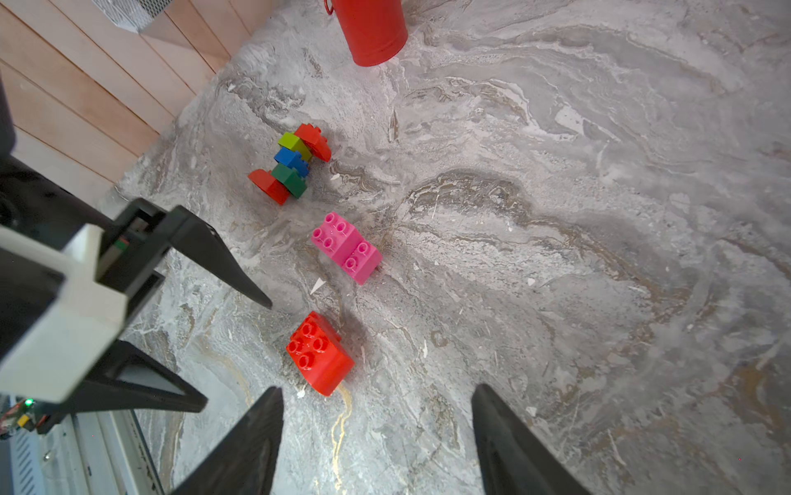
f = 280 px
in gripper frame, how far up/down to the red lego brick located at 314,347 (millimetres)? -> The up/down move of the end effector in its own frame that lines it up with the red lego brick located at 314,347 is 77 mm down.
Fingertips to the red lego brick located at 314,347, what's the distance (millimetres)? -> The red lego brick located at 314,347 is 135 mm away.
